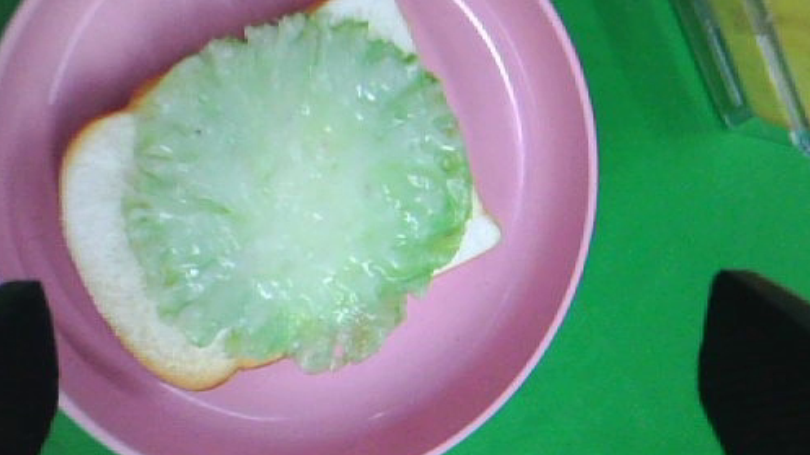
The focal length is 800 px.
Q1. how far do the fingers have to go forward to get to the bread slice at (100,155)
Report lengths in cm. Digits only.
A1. 12.9

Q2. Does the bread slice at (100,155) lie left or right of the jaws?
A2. left

